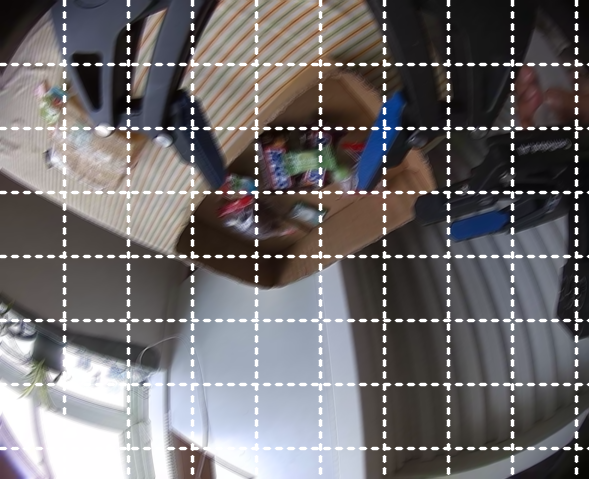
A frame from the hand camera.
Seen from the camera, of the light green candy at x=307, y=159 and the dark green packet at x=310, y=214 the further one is the dark green packet.
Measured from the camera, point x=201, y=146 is 8.0 centimetres away.
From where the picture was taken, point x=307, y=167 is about 19.7 centimetres away.
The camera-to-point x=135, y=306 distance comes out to 57.9 centimetres.
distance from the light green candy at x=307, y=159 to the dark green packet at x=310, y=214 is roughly 9.9 centimetres
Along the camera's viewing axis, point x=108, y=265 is 54.9 centimetres out.
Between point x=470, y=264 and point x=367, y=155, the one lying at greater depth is point x=470, y=264.
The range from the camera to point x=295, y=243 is 32.8 centimetres.
